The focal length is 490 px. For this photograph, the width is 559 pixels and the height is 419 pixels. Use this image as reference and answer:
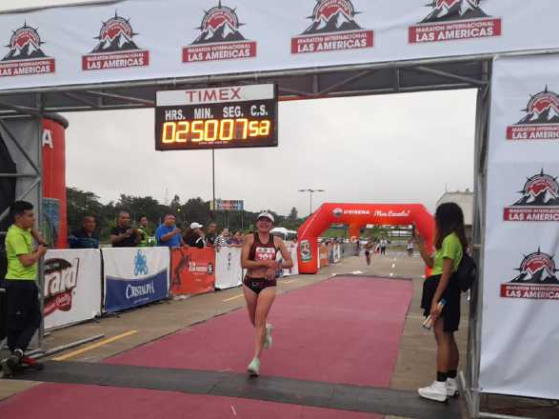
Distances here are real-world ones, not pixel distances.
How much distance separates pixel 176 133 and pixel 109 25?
4.96 ft

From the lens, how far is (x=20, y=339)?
5.60 m

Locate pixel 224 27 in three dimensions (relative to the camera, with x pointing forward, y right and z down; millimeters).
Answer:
(5448, -613, -2018)

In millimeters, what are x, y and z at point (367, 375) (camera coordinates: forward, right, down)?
(5778, 1017, 1933)

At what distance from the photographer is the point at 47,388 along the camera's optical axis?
509 cm

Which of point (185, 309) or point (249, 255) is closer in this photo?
point (249, 255)

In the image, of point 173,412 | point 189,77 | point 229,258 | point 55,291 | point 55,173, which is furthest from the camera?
point 229,258

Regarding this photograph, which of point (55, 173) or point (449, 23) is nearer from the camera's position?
point (449, 23)

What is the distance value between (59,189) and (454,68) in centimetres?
829

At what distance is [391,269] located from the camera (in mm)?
27006

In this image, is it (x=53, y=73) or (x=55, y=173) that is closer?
(x=53, y=73)

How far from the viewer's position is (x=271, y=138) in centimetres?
545

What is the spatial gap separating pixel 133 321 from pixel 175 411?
477cm

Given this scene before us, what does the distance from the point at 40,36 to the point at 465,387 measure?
20.8 ft

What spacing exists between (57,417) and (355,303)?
8.48 metres

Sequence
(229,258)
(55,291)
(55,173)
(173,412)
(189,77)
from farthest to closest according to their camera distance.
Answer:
(229,258) > (55,173) > (55,291) > (189,77) > (173,412)

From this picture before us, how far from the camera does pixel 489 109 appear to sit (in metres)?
4.73

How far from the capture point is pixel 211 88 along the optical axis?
5.60m

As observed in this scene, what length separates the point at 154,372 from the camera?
566 cm

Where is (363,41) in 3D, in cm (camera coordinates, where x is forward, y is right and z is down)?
(511, 86, -173)

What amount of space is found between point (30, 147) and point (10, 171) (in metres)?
0.44

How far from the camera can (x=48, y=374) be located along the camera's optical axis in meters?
5.54

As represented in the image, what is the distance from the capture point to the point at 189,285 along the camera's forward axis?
13.0 metres
